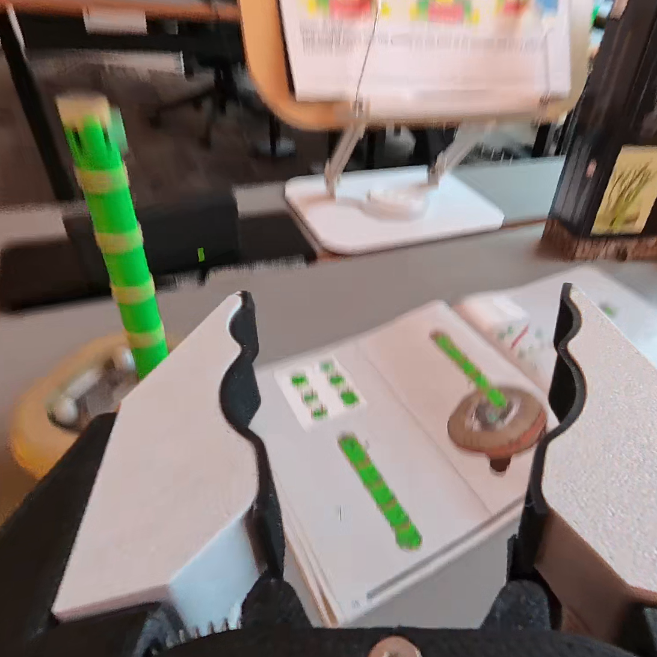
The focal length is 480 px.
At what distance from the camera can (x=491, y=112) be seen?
1.390ft

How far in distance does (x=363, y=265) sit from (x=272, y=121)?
232.2 centimetres

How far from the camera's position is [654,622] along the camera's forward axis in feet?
0.169

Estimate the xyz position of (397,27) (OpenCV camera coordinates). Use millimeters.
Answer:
(61, -246, 393)

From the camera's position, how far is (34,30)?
1.364 metres

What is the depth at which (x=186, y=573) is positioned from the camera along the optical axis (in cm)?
6.7

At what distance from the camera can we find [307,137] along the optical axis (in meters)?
2.823

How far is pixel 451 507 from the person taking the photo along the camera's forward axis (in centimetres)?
26.9

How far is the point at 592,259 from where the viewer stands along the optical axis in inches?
18.97

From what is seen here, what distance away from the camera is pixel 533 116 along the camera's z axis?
449 mm

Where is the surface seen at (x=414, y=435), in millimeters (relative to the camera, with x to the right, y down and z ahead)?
(59, 70, 308)

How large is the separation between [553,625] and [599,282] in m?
0.447

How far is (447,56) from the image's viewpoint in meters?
0.410

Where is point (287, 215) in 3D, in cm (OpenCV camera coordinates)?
(-3.8, -12.3, 54.5)
